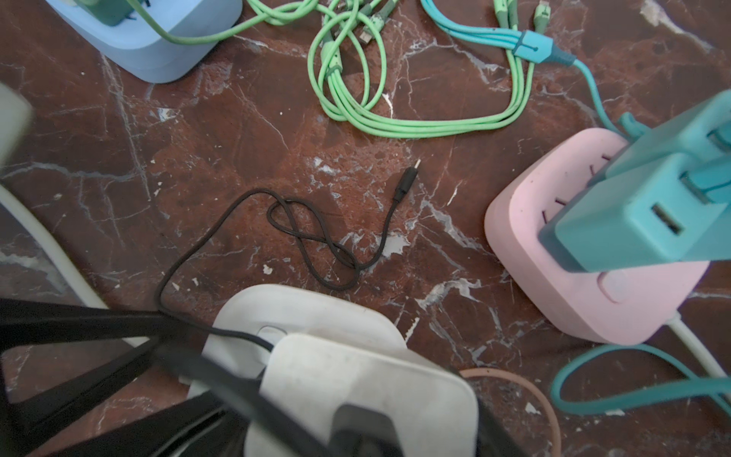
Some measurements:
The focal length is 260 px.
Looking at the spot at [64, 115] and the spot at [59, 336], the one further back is the spot at [64, 115].
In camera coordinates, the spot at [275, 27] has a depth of 195 millimetres.
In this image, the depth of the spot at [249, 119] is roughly 178 millimetres.
